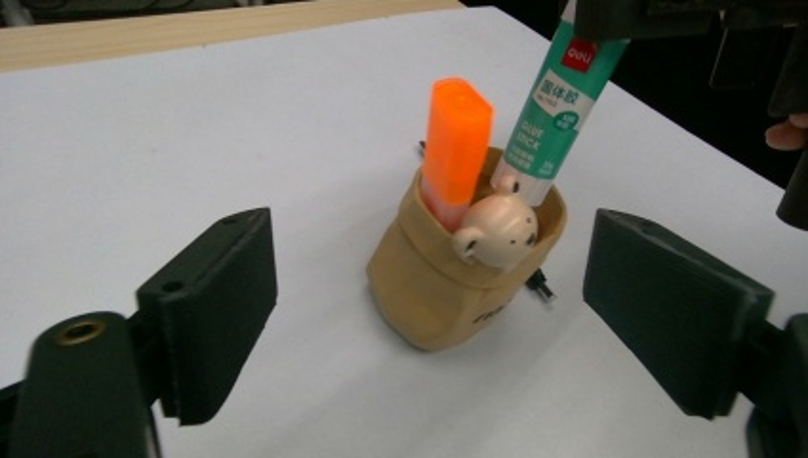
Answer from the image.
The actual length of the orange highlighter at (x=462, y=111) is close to 57 millimetres.
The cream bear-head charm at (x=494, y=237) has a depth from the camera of 143 millimetres.
